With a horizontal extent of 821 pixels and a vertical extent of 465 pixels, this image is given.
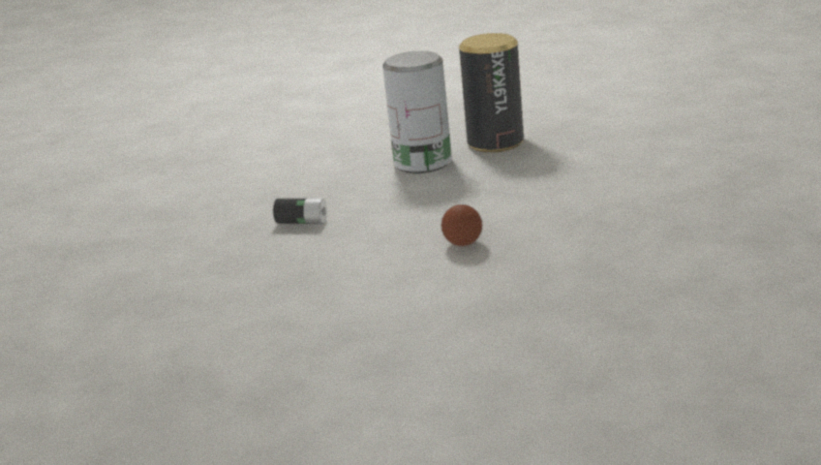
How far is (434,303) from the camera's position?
3.375 ft

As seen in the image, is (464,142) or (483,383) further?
(464,142)

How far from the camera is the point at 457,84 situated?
1.574 metres

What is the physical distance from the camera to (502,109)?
1314 mm

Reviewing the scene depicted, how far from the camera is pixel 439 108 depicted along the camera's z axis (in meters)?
1.278

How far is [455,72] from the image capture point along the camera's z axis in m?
1.625

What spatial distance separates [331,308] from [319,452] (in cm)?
21.5

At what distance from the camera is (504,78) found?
1.300 meters

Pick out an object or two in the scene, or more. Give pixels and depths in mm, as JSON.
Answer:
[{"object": "can", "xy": [492, 92], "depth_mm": 1304}, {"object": "ball", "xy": [462, 225], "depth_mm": 1102}]

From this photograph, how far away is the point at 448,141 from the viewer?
1.306 meters

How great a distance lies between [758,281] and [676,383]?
17.6 centimetres

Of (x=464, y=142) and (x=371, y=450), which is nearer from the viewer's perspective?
(x=371, y=450)

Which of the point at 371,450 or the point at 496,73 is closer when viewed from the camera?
the point at 371,450

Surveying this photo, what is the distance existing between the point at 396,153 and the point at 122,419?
501 millimetres

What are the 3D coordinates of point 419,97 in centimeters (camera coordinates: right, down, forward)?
(1.0, -14.4, 126.2)

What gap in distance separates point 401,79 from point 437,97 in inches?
1.75

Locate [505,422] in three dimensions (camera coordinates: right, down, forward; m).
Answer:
(0.069, 0.137, 0.854)

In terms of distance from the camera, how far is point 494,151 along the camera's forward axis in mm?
1335
